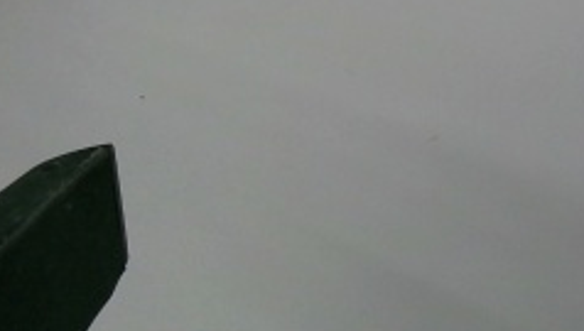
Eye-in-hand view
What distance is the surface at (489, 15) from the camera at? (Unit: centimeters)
30.9 cm.
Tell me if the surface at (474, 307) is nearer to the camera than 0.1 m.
No
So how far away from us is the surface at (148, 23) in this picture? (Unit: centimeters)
Somewhere near 34.9 cm.
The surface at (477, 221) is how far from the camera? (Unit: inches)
Roughly 8.7 in from the viewpoint.
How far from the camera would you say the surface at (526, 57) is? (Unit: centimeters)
Somewhere near 28.2 cm.
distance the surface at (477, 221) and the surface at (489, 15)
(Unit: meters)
It comes to 0.150 m.
